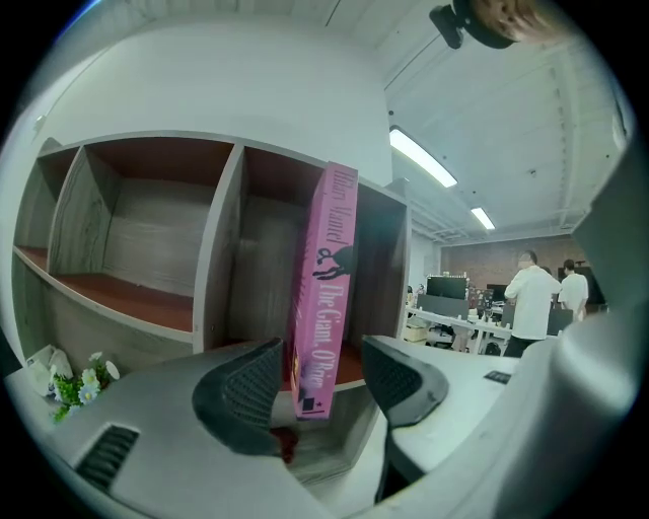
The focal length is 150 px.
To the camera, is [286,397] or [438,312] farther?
[438,312]

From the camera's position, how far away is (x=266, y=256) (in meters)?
0.270

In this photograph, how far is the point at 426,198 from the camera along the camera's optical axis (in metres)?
2.624

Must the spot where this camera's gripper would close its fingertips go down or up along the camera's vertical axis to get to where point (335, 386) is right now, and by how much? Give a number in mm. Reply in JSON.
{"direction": "down", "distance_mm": 113}

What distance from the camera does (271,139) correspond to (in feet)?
0.935

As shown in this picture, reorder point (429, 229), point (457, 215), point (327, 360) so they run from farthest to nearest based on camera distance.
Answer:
point (429, 229) → point (457, 215) → point (327, 360)

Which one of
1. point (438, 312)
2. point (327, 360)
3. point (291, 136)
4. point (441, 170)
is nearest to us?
point (327, 360)

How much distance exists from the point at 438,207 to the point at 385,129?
335.7 cm

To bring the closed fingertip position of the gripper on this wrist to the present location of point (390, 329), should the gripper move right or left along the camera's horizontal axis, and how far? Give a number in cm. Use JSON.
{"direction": "right", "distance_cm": 9.5}

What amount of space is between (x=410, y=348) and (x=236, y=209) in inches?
9.43

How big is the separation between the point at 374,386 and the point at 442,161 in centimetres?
276.4

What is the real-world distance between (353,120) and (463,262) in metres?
5.669

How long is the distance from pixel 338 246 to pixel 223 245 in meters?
0.139

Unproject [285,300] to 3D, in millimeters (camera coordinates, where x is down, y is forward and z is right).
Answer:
(78, 279, -75)

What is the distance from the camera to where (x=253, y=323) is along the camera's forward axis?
0.832 ft

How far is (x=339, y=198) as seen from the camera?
0.415 feet

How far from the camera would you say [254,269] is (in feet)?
0.856

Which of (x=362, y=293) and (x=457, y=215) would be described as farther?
(x=457, y=215)

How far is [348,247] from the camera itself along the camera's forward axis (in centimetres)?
12.5

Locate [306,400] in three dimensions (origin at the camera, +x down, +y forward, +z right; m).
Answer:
(0.125, 0.106, -0.016)

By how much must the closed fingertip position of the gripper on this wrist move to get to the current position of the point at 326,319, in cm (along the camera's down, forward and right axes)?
(-0.6, 0.6, -0.7)

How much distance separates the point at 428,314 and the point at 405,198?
2386mm

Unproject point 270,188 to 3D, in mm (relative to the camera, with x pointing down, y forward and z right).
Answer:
(-119, 234, -91)

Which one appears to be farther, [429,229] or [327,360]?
[429,229]

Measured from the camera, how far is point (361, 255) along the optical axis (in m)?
0.327

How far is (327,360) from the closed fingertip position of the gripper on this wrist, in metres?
0.032

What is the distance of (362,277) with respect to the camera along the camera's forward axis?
0.311 m
